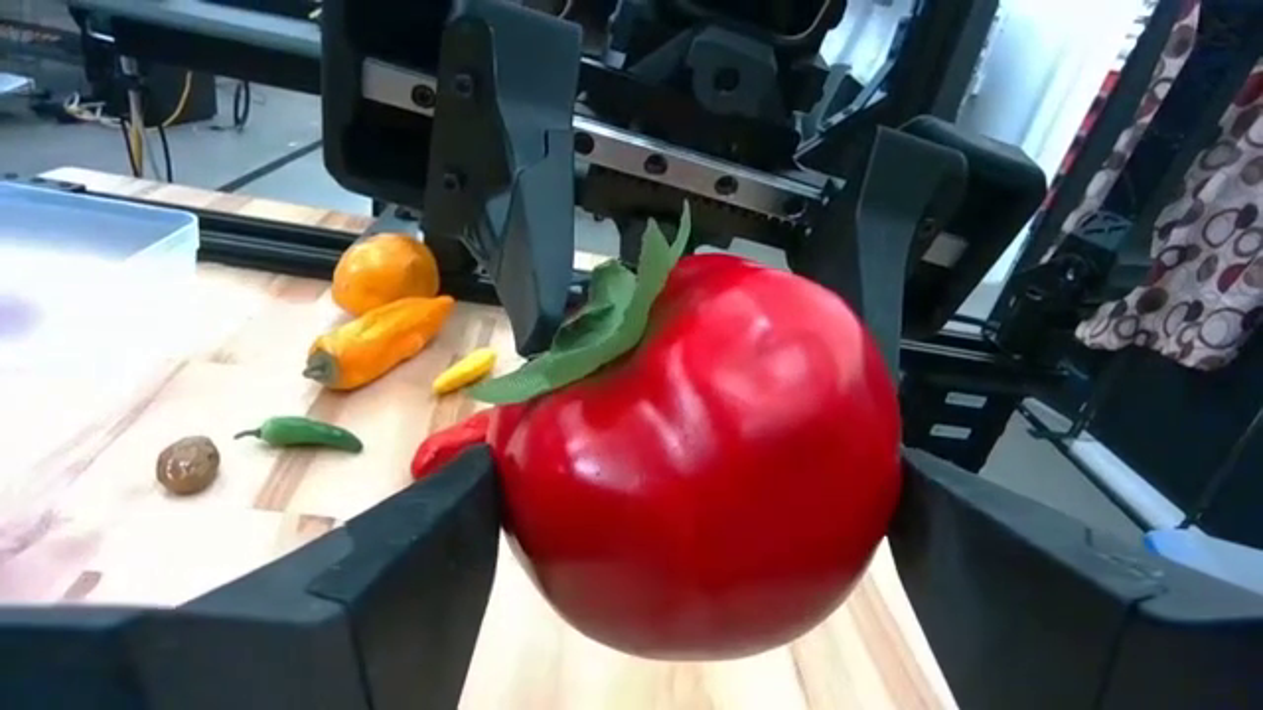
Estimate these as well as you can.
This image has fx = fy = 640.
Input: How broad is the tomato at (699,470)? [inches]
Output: 2.4 in wide.
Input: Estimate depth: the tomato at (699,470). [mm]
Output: 82 mm, roughly.
